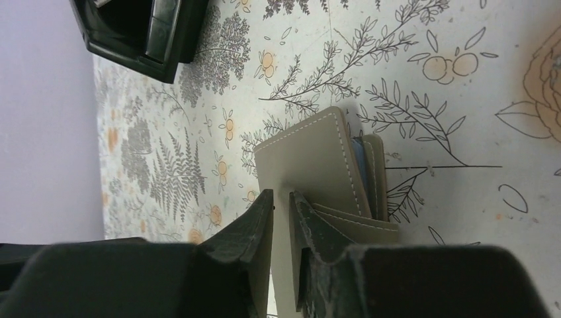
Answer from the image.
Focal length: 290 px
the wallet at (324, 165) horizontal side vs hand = Right
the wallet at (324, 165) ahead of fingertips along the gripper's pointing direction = 0.006 m
